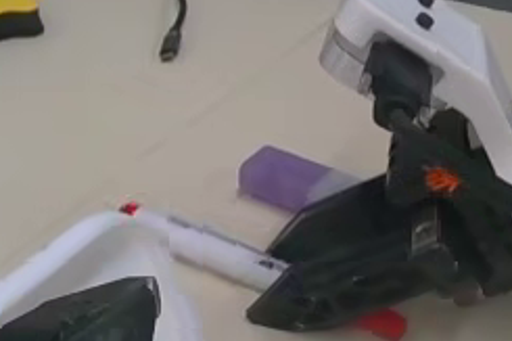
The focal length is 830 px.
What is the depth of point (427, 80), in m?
0.232
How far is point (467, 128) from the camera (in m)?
0.248
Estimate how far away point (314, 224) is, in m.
0.315
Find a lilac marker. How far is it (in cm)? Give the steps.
Location: (278, 176)
Opposite edges: (285, 211), (304, 160)
Span in the image = √((304 − 285)² + (211 − 160)²) = 54 px
Actual span ≈ 2.5 cm
Distance from the camera = focal length × actual span / span in the image = 830 × 2.5 / 54 = 38.4 cm
